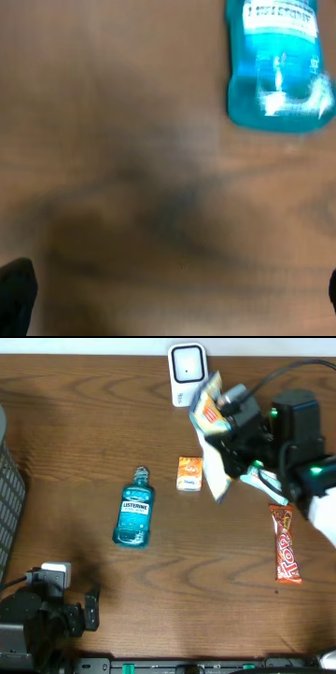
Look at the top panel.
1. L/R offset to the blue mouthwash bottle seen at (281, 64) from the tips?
right 2.8 inches
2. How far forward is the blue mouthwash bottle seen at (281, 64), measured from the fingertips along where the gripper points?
5.8 inches
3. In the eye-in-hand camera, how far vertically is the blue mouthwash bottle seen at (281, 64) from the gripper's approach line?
up 1.8 inches
